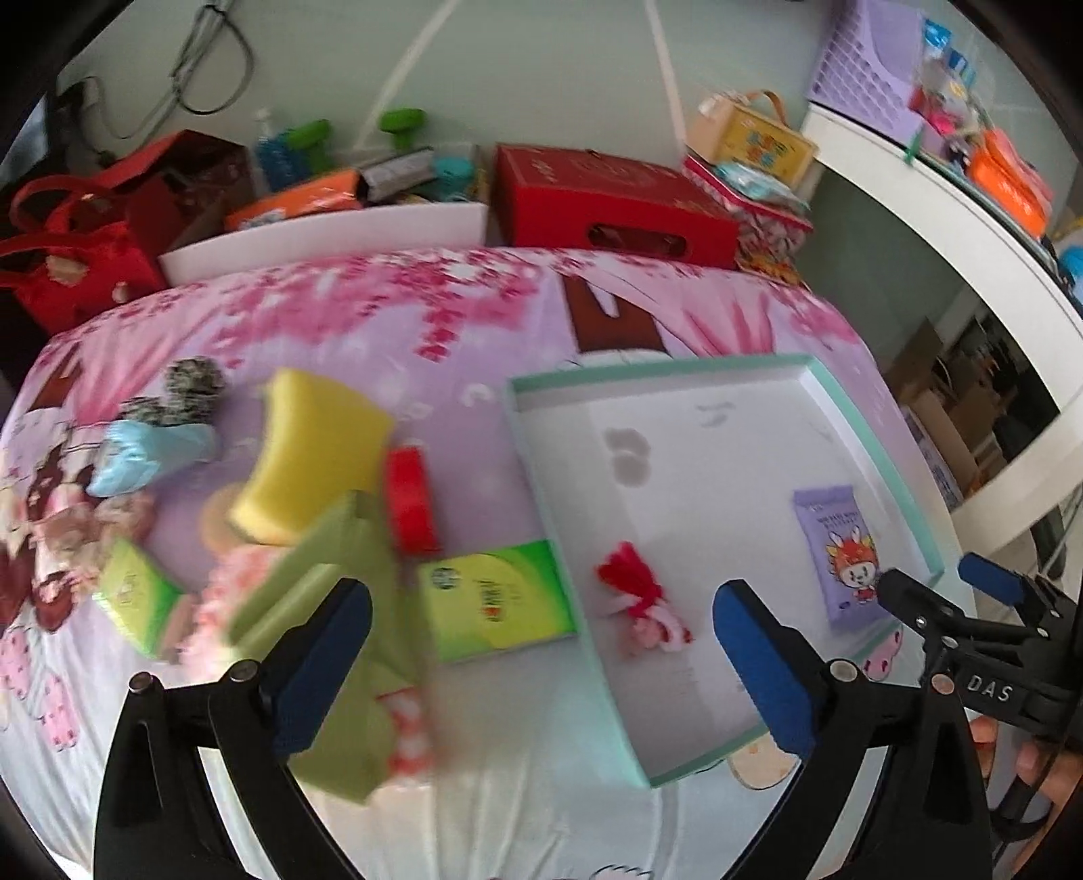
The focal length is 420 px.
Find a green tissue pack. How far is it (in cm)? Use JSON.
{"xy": [501, 596], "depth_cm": 18.0}
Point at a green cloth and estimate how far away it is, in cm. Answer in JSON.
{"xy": [378, 654], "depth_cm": 15.3}
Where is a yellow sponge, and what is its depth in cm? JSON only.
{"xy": [312, 447], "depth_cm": 17.3}
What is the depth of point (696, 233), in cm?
48.1
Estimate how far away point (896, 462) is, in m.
0.303
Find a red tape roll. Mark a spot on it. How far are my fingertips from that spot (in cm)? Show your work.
Where the fingertips would meet: pixel (538, 573), depth ≈ 13.1 cm
Red tape roll: pixel (410, 501), depth ≈ 17.0 cm
Forward = object depth - fingertip depth = 17.0 - 13.1 = 3.9 cm
Right of the fingertips ≈ -5.4 cm
Down from the fingertips ≈ -1.9 cm
Distance = √(forward² + right² + down²) = √(3.9² + (-5.4)² + (-1.9)²) = 6.9 cm
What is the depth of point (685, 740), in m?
0.167
